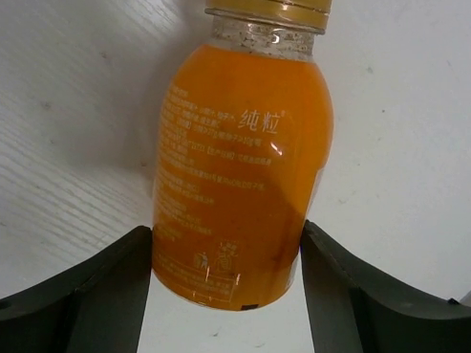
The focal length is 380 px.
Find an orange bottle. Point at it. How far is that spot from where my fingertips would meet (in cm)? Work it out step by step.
Where the fingertips would meet: pixel (226, 233), depth: about 14.9 cm
Orange bottle: pixel (247, 121), depth: about 11.1 cm
Ahead = object depth - fingertip depth = 11.1 - 14.9 = -3.8 cm
Right of the fingertips: about 0.8 cm
Down from the fingertips: about -3.8 cm
Distance = sqrt(ahead^2 + right^2 + down^2) = sqrt((-3.8)^2 + 0.8^2 + (-3.8)^2) = 5.4 cm
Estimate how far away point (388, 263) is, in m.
0.260
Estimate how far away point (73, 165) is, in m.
0.160
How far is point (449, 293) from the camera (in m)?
0.304
